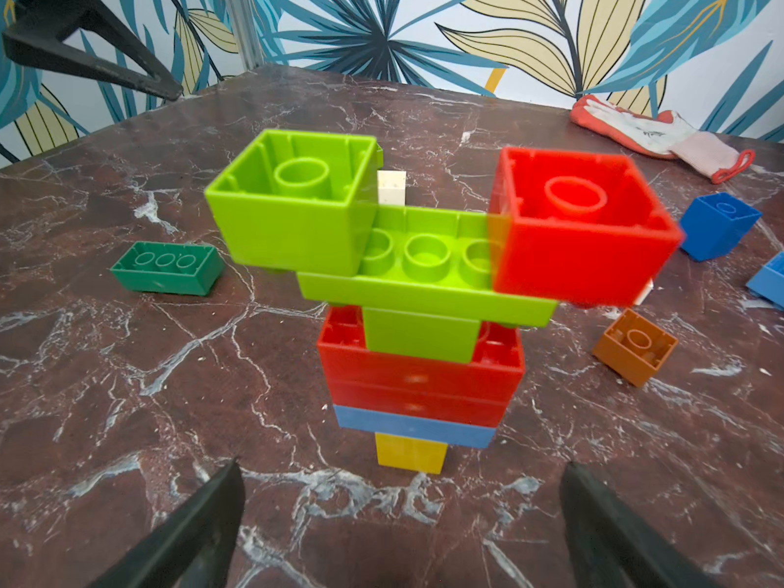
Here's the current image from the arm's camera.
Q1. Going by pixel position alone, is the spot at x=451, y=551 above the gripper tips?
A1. no

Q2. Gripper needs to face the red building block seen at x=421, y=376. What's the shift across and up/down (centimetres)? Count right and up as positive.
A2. (0.6, 1.7)

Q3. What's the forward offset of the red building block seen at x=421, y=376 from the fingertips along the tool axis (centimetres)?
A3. 2.1

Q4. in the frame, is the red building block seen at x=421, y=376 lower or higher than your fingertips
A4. higher

